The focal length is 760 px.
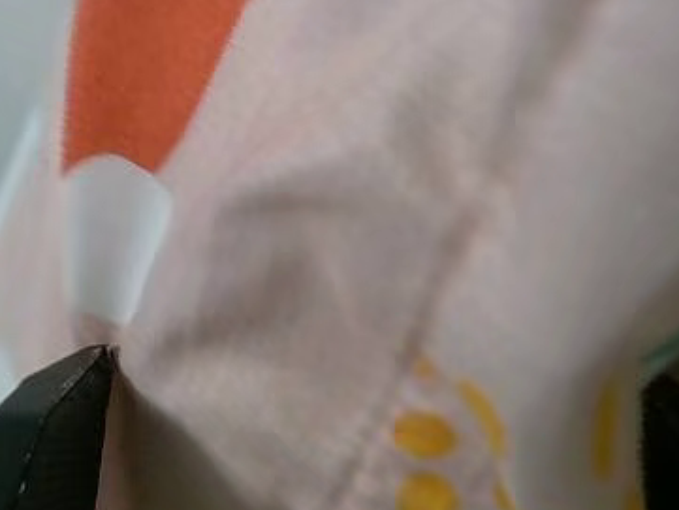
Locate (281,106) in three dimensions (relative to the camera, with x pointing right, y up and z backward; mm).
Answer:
(-7, 17, -86)

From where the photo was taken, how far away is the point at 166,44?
0.341 ft

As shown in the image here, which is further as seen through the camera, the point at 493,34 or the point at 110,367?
the point at 110,367

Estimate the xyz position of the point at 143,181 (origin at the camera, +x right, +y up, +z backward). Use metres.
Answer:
(-0.028, 0.010, -0.107)

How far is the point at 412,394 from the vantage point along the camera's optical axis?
7.5 cm

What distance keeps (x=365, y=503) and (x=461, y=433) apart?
0.013 m

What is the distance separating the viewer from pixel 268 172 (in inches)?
3.24

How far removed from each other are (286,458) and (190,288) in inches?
0.92

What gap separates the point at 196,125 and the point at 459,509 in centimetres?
5.7

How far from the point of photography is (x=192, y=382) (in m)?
0.089

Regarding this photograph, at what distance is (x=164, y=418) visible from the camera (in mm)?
92

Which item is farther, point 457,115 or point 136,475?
point 136,475

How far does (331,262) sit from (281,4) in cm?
3.2

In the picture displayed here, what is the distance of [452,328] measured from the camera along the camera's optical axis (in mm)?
72

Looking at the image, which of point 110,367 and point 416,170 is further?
point 110,367

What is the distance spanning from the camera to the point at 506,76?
6.7cm

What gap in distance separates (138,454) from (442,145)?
0.188 feet

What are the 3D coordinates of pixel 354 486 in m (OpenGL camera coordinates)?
(0.001, -0.024, -0.079)

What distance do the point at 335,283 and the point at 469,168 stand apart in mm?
19

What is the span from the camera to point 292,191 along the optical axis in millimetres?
80

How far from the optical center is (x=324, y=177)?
77 mm
